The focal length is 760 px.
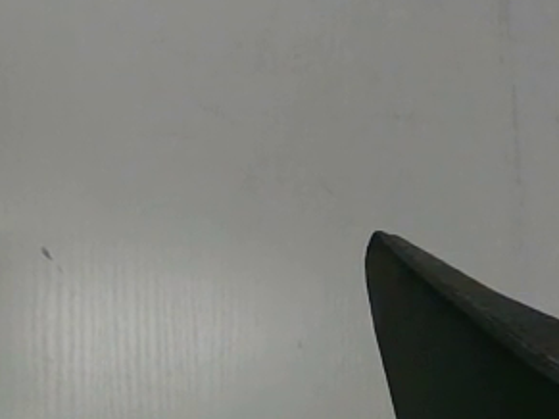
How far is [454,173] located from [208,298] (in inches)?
7.04

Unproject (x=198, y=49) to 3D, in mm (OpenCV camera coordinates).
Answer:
(-44, -87, 402)

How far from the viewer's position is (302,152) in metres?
0.426

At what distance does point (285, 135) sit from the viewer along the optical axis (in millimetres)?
422

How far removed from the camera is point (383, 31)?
463mm

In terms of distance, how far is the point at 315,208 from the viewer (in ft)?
1.397

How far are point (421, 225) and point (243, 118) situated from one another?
12.7 centimetres

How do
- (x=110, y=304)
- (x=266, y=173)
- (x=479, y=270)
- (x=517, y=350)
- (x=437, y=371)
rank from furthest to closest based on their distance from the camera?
(x=479, y=270)
(x=266, y=173)
(x=110, y=304)
(x=437, y=371)
(x=517, y=350)

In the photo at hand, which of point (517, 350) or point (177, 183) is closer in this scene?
point (517, 350)

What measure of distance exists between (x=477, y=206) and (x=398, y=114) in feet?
0.250

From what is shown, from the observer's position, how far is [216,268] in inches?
15.48

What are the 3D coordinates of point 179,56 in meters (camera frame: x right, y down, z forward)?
(-0.053, -0.081, 0.396)

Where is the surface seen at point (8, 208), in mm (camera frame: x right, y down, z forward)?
(-128, 0, 345)

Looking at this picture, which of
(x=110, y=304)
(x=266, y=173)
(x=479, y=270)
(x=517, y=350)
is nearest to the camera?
(x=517, y=350)

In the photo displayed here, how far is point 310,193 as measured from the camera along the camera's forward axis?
16.73 inches

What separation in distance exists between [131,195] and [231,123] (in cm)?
7.0

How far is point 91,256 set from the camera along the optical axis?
362 millimetres

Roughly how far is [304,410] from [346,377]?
3.1 cm

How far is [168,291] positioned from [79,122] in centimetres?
9.6

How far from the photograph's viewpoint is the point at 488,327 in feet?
0.334

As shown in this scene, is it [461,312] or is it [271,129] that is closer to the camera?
[461,312]

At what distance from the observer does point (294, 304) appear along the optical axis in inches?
16.27

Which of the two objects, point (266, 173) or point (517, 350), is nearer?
point (517, 350)
